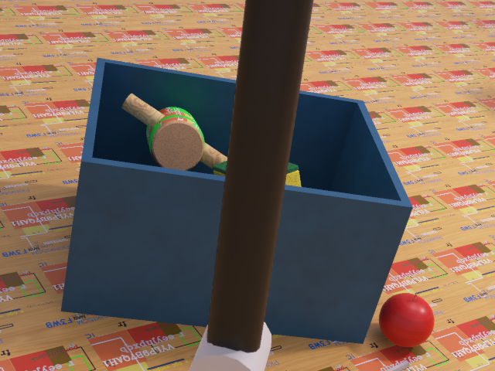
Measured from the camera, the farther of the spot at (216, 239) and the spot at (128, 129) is the spot at (128, 129).
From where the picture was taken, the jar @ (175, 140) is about 115.3 cm away.
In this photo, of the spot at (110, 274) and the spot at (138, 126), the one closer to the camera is the spot at (110, 274).
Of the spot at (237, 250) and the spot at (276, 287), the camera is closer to the spot at (237, 250).
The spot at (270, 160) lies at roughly 66.3 cm from the camera.
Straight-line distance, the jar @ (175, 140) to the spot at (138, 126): 14.6 cm.
